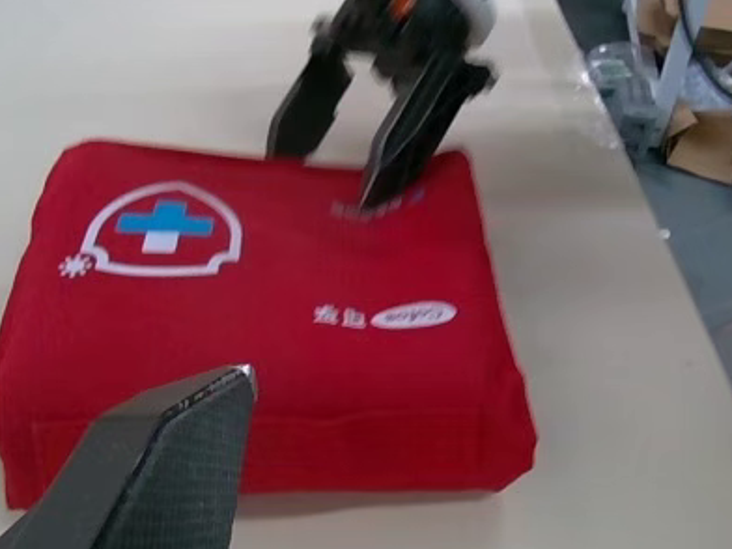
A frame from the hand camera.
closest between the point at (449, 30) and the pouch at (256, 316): the pouch at (256, 316)
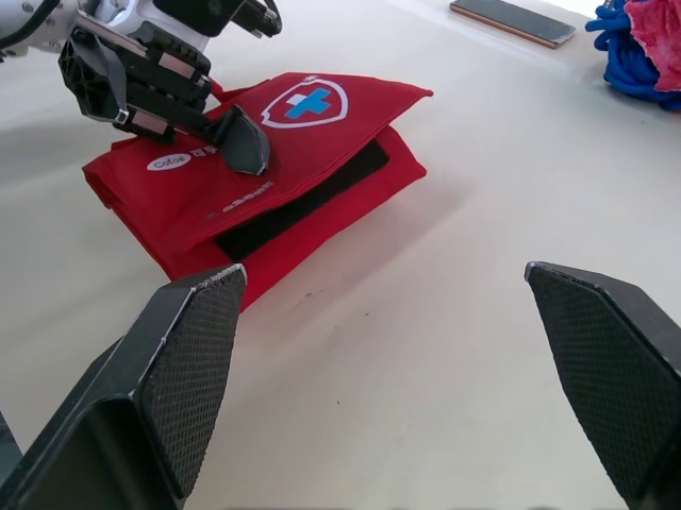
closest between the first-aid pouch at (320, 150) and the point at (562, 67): the first-aid pouch at (320, 150)
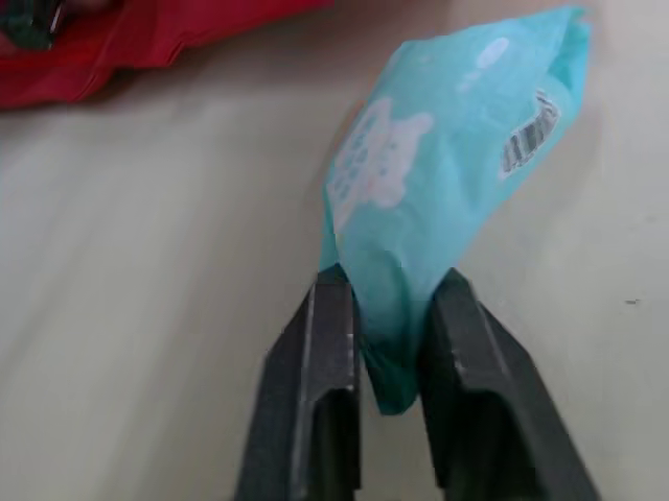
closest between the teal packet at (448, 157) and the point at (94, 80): the teal packet at (448, 157)
